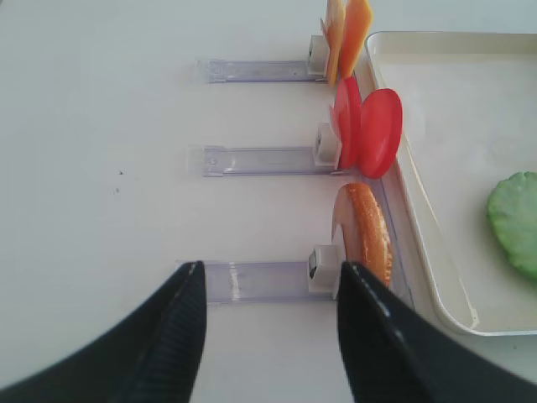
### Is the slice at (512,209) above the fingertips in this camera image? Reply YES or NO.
YES.

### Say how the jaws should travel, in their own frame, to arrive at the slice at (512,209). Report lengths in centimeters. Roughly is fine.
Right by 21cm, down by 8cm and forward by 22cm.

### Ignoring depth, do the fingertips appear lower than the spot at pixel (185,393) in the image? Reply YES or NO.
NO.

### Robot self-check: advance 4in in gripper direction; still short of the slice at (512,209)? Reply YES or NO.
YES.

